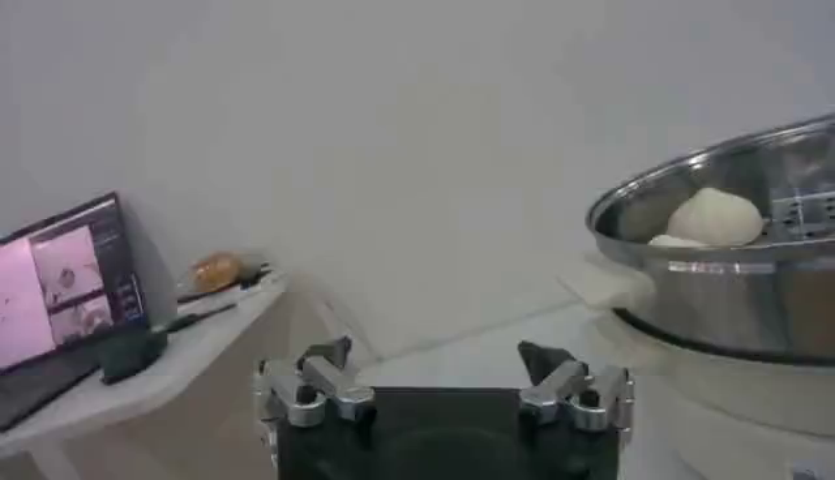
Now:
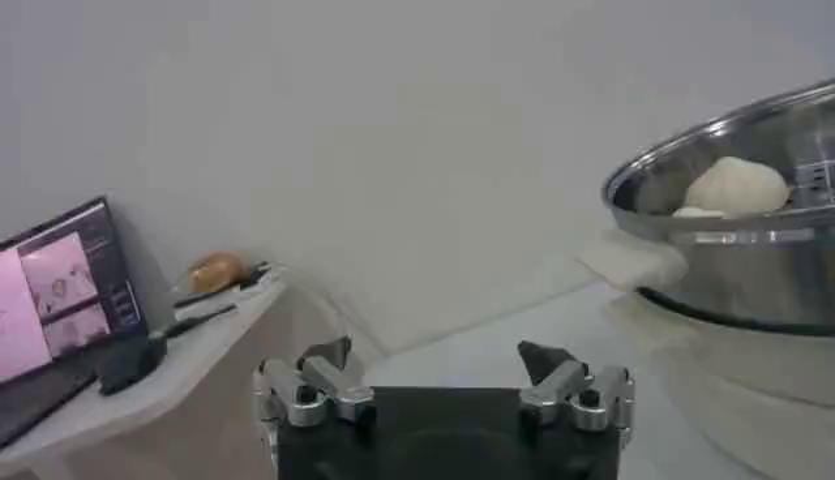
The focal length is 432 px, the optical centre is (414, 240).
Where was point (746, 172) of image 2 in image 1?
[725, 204]
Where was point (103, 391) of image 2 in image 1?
[105, 381]
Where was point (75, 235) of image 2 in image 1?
[85, 228]
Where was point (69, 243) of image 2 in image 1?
[79, 235]
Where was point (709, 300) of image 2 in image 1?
[676, 324]
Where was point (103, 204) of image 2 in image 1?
[114, 200]
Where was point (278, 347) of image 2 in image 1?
[276, 348]
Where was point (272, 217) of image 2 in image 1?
[275, 220]
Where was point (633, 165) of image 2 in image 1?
[618, 191]
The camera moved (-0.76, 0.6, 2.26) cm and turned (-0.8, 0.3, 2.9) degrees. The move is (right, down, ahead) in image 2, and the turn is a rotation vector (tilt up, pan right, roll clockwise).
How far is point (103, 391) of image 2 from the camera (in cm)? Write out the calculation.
Match in image 1: (105, 381)
Lens distortion: small
With the camera's turn undone = (105, 381) rotated by (0.8, -0.3, -2.9) degrees = (110, 390)
Disparity in x = 110 - 103 = 7 px, too small to triangulate
Estimated depth ≈ 51.2 cm
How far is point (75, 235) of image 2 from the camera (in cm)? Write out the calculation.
Match in image 1: (85, 228)
Lens distortion: small
With the camera's turn undone = (85, 228) rotated by (0.8, -0.3, -2.9) degrees = (81, 239)
Disparity in x = 81 - 75 = 6 px, too small to triangulate
Estimated depth ≈ 76.3 cm
